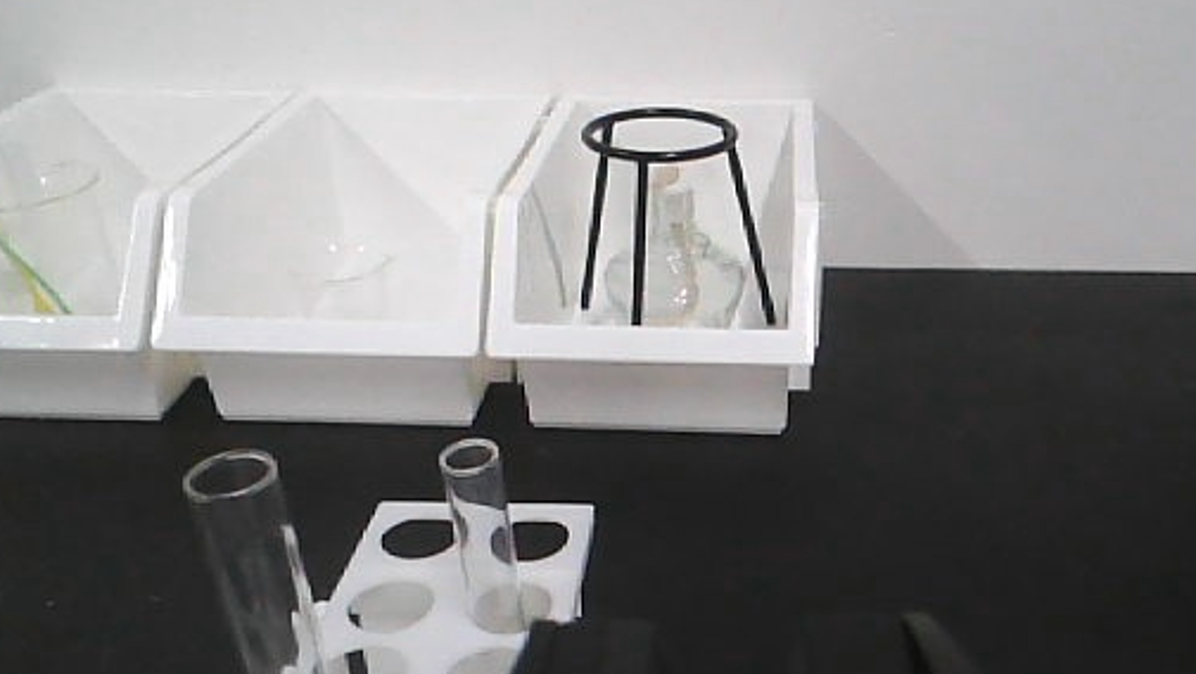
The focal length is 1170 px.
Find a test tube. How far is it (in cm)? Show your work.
Location: (473, 461)
Edges: (465, 439), (504, 632)
Apparent size = sqrt((504 - 465)**2 + (632 - 439)**2) = 197 px
Actual size ~ 5.5 cm
Depth = focal length * actual size / apparent size = 1170 * 5.5 / 197 = 32.7 cm
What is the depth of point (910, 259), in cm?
76.9
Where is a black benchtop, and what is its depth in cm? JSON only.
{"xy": [1026, 459], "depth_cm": 57.2}
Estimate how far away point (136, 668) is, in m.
0.446
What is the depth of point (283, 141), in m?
0.670
